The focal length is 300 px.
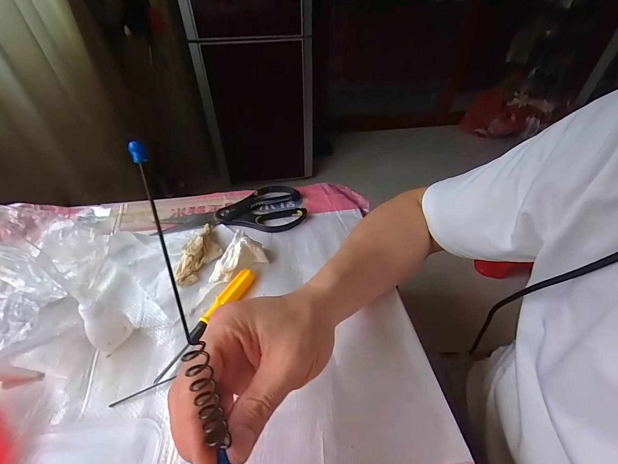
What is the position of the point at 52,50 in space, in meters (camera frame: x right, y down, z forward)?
(-0.790, -0.557, 0.910)

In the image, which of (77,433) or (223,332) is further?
(77,433)

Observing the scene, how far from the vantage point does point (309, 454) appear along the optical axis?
0.24 metres

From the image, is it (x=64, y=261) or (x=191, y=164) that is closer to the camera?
(x=64, y=261)

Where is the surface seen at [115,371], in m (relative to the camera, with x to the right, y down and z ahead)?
(-0.192, 0.137, 0.292)

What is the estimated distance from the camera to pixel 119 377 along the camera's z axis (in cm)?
28.8

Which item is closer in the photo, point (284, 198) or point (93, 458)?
point (93, 458)

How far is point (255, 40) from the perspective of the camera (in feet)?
4.28

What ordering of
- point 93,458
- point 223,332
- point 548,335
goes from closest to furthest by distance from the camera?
1. point 223,332
2. point 93,458
3. point 548,335

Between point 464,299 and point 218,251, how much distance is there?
2.129 ft

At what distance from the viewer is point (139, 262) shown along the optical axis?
378 mm

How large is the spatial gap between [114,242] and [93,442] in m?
0.24

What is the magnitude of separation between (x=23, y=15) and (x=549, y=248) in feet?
4.16

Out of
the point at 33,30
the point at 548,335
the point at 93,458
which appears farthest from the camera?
the point at 33,30

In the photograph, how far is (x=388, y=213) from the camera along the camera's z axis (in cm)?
35.2

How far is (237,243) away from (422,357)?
241 millimetres

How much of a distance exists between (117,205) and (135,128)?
1.21 m

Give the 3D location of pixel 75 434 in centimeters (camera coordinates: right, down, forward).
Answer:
(-19.4, 16.7, 24.5)

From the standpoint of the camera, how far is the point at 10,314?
0.28 metres

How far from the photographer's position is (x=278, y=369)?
0.587 feet

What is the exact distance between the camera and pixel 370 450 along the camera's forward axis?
24.1cm

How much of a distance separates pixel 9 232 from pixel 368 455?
1.694ft

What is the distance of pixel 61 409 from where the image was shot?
0.871 ft
